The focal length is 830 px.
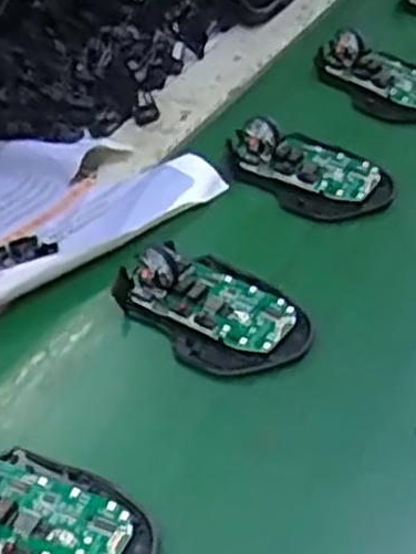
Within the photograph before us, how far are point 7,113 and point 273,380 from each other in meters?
0.274

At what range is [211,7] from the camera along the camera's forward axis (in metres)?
0.740

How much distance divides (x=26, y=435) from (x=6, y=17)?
0.348m

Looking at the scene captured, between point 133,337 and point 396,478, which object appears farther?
point 133,337

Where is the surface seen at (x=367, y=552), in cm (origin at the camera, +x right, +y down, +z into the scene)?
(7.1, 12.2, 35.3)

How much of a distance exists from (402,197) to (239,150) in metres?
0.114

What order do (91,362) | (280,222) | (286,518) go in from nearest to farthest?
(286,518), (91,362), (280,222)

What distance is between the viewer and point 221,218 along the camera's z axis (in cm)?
54.5

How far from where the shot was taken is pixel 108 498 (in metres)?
0.377

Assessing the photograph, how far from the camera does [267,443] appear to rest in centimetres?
40.8

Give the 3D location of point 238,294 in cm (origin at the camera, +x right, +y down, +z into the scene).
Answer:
(1.7, 1.1, 47.8)

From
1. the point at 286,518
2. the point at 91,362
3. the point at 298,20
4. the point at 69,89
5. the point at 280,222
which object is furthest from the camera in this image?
the point at 298,20

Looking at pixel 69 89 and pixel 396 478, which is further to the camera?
pixel 69 89

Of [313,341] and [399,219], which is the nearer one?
[313,341]

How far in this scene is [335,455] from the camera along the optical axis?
40.3cm

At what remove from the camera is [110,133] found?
24.45 inches

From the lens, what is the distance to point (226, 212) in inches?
21.65

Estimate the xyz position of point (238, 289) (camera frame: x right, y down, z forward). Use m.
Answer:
(0.018, 0.007, 0.485)

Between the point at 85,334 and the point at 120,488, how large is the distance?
0.350 feet

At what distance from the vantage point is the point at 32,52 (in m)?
0.640

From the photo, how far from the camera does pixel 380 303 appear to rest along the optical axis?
498 mm

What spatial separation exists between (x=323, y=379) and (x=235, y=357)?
0.049 m

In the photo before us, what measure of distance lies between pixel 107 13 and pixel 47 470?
1.436 feet
